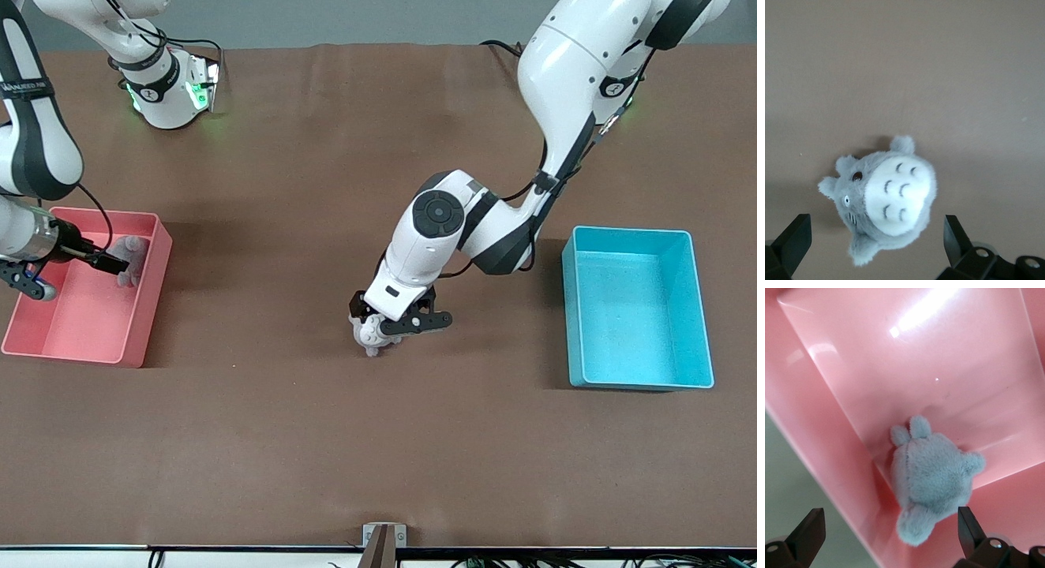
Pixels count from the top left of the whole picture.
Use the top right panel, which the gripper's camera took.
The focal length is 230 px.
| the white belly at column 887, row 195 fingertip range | 2.5 cm |
